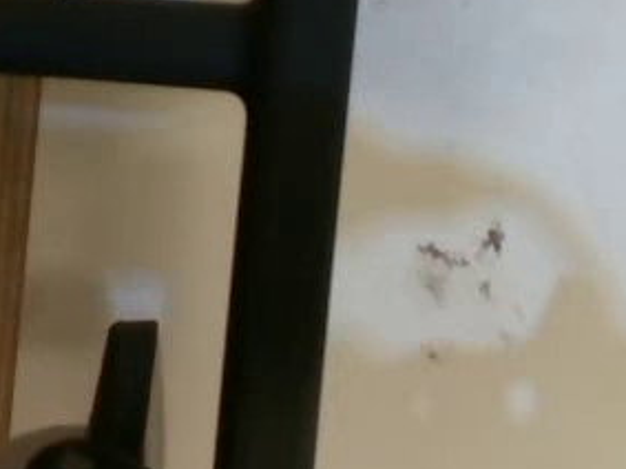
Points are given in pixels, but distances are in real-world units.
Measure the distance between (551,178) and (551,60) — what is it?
0.023 metres

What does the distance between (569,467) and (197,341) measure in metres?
0.077

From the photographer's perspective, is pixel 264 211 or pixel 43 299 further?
pixel 43 299

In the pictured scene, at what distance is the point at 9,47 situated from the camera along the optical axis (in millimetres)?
199

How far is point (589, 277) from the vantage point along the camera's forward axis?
0.271 m

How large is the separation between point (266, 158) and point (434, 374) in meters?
0.090

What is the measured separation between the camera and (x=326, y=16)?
196 millimetres

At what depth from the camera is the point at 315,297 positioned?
20.0 centimetres

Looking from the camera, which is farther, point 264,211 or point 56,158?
point 56,158

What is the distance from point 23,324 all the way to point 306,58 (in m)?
0.103

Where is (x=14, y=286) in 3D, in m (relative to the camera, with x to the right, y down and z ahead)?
(-0.058, 0.010, 0.257)

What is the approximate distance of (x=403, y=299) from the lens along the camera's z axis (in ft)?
0.891

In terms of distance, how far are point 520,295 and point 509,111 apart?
0.120 ft

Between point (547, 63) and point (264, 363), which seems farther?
point (547, 63)

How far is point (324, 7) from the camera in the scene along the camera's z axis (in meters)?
0.196

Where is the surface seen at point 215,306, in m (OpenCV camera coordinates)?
(-0.020, 0.015, 0.273)

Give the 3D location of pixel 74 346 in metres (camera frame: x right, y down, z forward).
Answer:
(-0.049, 0.023, 0.272)

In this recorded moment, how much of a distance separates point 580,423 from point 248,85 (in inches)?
4.44

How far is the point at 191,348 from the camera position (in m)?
0.273

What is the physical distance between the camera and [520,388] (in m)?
0.273

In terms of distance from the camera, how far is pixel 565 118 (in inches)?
10.57
